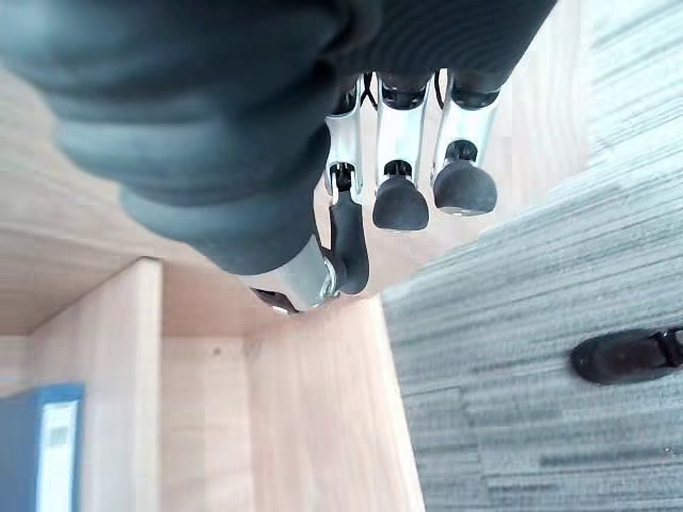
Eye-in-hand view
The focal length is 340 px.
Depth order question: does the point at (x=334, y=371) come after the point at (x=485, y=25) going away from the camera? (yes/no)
Yes
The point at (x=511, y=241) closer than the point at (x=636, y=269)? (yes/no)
No
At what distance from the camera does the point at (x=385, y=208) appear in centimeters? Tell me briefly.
The point at (x=385, y=208) sits about 13.5 cm away.
